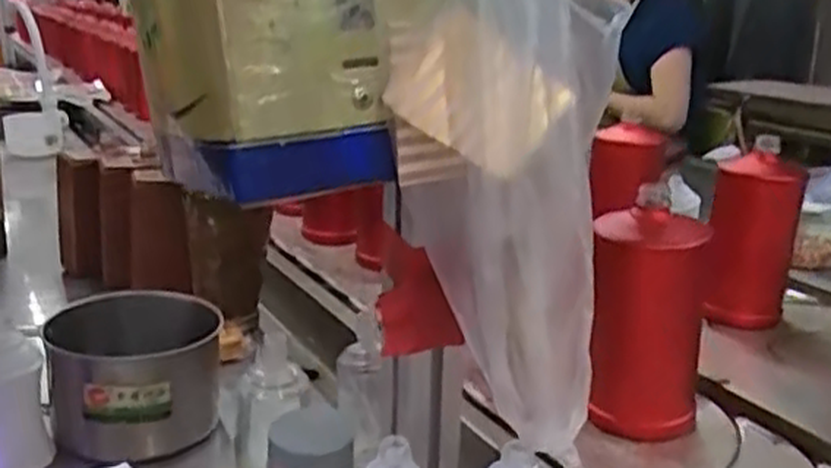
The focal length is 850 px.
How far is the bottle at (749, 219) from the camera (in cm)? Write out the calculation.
Opposite edges: (769, 135), (732, 327)
True span ≈ 20.4 cm
Apparent span = sqrt((769 - 732)^2 + (327 - 135)^2) = 196 px
Distance = focal length * true span / apparent span = 850 * 20.4 / 196 = 88.5 cm
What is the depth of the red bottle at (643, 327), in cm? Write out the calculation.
Opposite edges: (655, 182), (646, 441)
True span ≈ 20.1 cm
Apparent span = sqrt((655 - 646)^2 + (441 - 182)^2) = 259 px
Distance = focal length * true span / apparent span = 850 * 20.1 / 259 = 66.0 cm
